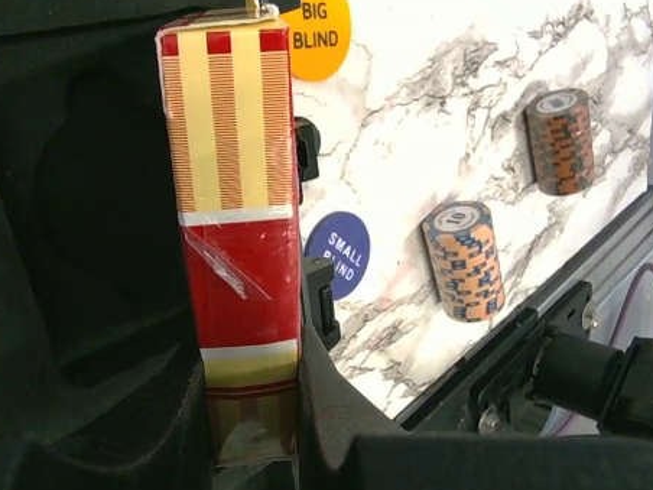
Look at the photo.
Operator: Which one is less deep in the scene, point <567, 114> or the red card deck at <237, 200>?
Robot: Looks like the red card deck at <237, 200>.
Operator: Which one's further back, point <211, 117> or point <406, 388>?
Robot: Point <406, 388> is the more distant one.
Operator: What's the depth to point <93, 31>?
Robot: 0.141 meters.
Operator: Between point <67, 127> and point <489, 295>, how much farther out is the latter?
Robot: 0.207 meters farther.
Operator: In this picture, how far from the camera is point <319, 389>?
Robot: 0.097 meters or so.
